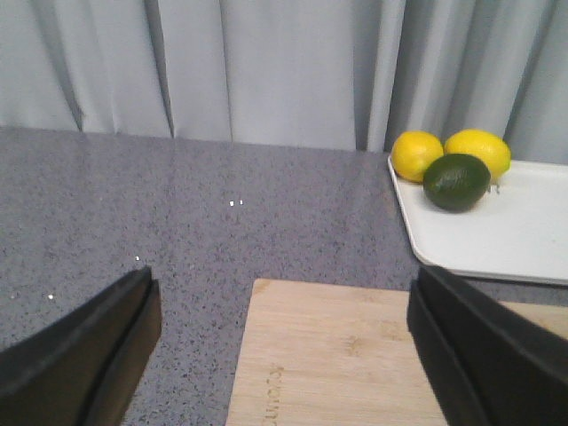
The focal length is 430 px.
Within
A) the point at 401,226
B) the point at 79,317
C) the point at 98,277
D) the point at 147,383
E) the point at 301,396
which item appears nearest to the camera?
the point at 79,317

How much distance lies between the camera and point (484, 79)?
0.639 metres

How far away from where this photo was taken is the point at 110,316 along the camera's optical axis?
0.279 ft

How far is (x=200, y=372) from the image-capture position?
313mm

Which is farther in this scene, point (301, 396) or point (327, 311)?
point (327, 311)

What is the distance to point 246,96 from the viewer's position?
0.642 meters

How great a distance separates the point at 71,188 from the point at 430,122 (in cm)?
51.4

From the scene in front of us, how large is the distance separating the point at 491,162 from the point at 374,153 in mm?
167

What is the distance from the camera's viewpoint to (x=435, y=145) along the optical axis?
1.815 ft

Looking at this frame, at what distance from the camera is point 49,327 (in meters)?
0.077

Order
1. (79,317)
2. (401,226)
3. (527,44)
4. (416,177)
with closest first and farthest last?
(79,317)
(401,226)
(416,177)
(527,44)

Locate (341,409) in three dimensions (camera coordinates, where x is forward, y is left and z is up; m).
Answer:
(0.278, -0.036, -0.137)

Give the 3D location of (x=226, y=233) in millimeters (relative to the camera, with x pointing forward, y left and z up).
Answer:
(460, 61, -43)

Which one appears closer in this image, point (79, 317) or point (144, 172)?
point (79, 317)

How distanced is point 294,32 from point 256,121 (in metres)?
0.140

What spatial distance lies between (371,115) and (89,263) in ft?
1.441

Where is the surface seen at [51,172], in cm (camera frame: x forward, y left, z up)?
(55.3, 29.5, 2.6)

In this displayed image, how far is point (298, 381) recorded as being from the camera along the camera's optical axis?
0.961 feet

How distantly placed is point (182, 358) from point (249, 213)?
7.98 inches

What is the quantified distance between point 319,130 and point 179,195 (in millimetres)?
246

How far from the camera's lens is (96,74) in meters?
0.624

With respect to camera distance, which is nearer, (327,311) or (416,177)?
(327,311)

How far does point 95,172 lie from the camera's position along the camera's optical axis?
0.560 m
